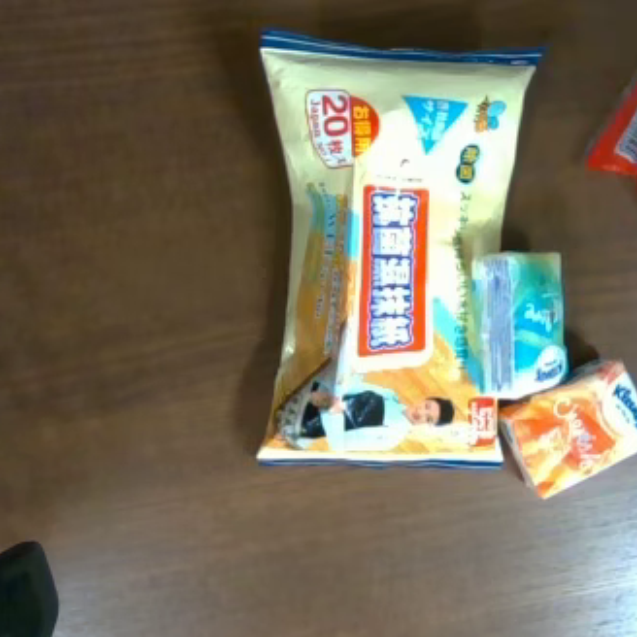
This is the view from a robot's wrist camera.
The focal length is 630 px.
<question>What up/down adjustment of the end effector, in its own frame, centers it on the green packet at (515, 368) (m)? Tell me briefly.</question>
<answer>The gripper should go 0.076 metres down.</answer>
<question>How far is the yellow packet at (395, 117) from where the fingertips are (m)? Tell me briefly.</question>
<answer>Distance is 0.244 metres.</answer>
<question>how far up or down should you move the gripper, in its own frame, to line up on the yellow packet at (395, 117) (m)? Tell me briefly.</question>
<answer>Go 0.041 metres up.</answer>
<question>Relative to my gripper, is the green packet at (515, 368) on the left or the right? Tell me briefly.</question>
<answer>Right, I think.</answer>
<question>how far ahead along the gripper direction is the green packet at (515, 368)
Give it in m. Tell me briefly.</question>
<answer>Estimated 0.211 metres.</answer>
